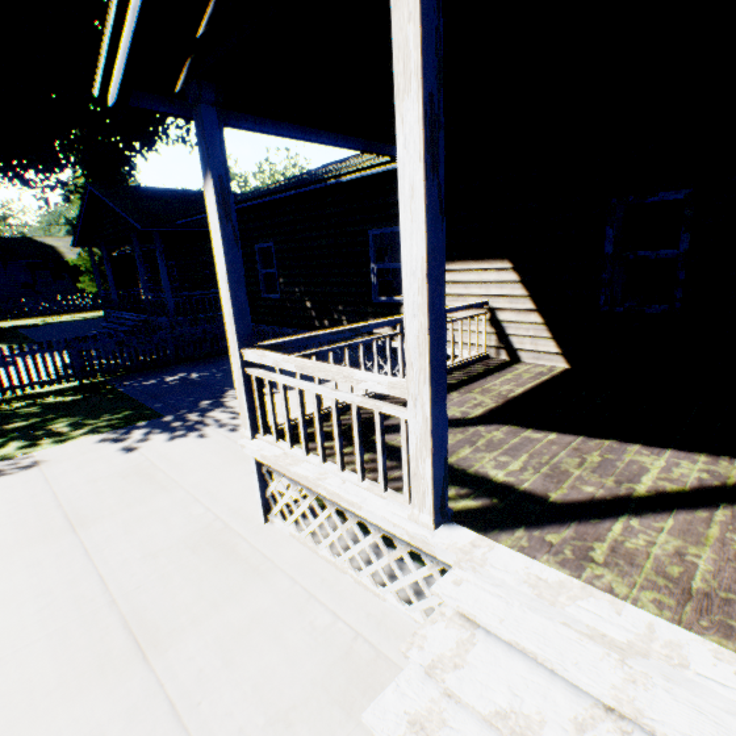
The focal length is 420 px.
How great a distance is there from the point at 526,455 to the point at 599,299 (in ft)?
11.9

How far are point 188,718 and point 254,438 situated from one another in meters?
2.43

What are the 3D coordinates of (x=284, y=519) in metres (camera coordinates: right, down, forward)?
(-0.98, 1.80, 4.97)

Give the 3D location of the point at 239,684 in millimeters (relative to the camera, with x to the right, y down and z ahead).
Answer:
(-920, 2290, 3010)

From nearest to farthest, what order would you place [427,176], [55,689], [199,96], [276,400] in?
1. [427,176]
2. [55,689]
3. [199,96]
4. [276,400]

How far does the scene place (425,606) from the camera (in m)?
3.24

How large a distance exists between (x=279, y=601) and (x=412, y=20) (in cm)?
429

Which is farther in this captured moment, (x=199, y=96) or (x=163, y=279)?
(x=163, y=279)

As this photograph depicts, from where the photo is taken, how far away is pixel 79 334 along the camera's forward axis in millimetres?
22671

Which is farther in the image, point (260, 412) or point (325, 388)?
point (260, 412)

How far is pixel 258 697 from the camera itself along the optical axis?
9.52 feet

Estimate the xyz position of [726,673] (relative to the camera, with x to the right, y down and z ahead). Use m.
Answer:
(1.57, 1.34, 1.73)

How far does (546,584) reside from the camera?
231 cm

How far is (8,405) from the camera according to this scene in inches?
414

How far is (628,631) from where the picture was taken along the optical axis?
1.97m

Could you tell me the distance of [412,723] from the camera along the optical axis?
6.92 feet

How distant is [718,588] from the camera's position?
228cm

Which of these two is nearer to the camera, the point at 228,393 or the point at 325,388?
the point at 325,388

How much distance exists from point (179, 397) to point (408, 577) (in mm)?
8449

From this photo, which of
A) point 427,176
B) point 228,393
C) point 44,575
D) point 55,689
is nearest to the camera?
point 427,176

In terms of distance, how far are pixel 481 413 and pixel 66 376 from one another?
11.8m

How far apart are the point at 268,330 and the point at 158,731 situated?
1177 cm

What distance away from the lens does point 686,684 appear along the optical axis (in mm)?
1750
